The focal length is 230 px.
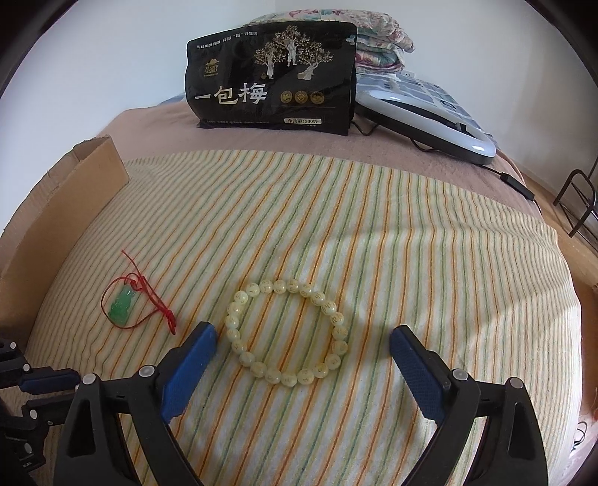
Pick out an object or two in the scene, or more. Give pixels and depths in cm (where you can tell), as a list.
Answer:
- black snack bag [272, 75]: 21.1 cm
- cream bead bracelet [286, 330]
- ring light [429, 116]

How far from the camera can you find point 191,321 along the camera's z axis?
0.116 meters

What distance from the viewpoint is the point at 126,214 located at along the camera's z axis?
0.170 metres

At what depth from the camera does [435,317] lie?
4.50 inches

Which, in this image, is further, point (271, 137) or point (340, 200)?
point (271, 137)

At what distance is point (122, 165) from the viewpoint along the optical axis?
7.38 inches

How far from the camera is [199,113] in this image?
26.8 centimetres

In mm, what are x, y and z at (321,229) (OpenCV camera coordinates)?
(14, -20, 151)

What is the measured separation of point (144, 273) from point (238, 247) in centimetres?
7.2

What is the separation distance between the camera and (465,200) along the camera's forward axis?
0.175 meters

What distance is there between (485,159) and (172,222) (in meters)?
0.382

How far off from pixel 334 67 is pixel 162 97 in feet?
2.339

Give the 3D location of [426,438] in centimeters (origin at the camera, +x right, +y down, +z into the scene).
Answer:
(6.3, 9.0, 7.7)

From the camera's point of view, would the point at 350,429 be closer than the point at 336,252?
Yes

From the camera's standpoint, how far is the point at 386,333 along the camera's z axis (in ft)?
0.365

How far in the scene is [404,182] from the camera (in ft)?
0.604

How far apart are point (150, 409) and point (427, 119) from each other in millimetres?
343
